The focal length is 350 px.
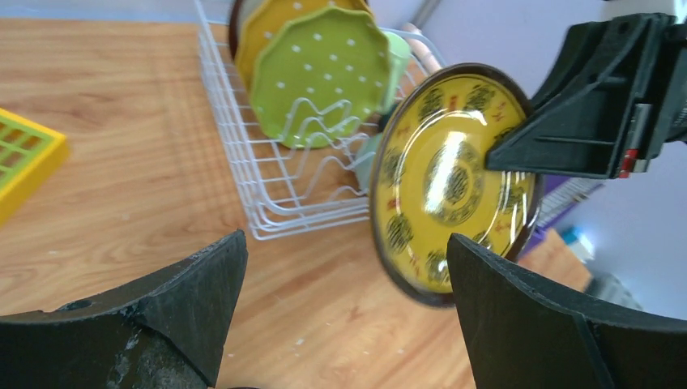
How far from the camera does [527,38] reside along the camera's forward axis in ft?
2.332

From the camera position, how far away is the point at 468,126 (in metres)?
0.221

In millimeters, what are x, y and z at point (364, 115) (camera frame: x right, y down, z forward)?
(21, -122, 519)

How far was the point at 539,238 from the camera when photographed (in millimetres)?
550

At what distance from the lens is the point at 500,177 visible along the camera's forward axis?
24.3cm

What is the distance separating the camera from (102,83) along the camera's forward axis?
1.369 ft

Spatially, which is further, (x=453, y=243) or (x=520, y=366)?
(x=453, y=243)

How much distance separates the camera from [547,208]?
1.707ft

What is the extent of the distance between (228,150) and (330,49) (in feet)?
0.591

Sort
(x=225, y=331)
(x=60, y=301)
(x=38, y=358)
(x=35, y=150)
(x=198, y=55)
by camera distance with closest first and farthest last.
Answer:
(x=38, y=358)
(x=225, y=331)
(x=60, y=301)
(x=35, y=150)
(x=198, y=55)

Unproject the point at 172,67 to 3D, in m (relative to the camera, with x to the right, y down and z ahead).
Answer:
(-0.245, -0.179, 0.478)

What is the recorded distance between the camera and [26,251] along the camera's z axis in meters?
0.299

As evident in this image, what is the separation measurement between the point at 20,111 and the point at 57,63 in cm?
8.1

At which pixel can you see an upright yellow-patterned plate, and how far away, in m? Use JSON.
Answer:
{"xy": [453, 182], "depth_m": 0.223}

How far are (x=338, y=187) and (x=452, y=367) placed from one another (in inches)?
10.87

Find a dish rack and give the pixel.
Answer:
[266, 190]

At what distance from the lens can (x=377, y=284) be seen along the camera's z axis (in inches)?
17.55

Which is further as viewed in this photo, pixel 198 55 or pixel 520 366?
pixel 198 55

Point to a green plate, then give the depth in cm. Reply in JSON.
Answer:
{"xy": [320, 73], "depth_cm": 44.1}

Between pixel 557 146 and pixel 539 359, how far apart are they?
0.642ft
